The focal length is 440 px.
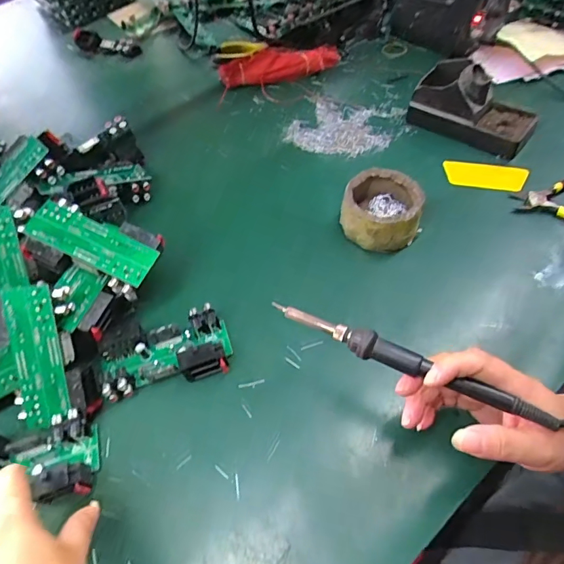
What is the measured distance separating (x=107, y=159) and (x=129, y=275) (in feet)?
0.785

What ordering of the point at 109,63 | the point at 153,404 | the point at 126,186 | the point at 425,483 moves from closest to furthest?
the point at 425,483 < the point at 153,404 < the point at 126,186 < the point at 109,63

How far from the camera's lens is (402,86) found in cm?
64.2

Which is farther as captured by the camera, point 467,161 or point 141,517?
point 467,161

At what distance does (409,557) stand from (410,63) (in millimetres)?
669

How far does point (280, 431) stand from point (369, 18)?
682mm

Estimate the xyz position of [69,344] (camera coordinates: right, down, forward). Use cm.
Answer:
(-18.8, 5.5, 38.5)

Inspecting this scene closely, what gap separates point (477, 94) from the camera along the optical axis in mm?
533

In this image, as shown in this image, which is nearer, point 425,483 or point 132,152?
point 425,483

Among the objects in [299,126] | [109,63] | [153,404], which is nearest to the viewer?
[153,404]

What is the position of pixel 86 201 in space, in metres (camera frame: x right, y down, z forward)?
(-0.203, -0.084, 0.454)

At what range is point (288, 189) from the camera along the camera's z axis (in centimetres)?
57.4

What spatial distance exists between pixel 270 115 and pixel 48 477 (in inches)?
20.48

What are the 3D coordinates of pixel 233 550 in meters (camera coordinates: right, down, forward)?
(-0.037, 0.206, 0.334)

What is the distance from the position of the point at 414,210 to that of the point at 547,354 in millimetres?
189

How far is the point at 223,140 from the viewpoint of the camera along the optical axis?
2.001ft

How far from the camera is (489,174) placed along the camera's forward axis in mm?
528

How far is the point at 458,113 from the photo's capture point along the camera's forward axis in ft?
1.791

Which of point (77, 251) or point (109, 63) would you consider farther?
point (109, 63)

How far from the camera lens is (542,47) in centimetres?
62.5

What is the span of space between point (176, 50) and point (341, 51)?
287 millimetres

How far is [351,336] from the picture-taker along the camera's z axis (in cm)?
33.3

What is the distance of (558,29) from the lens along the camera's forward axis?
26.32 inches
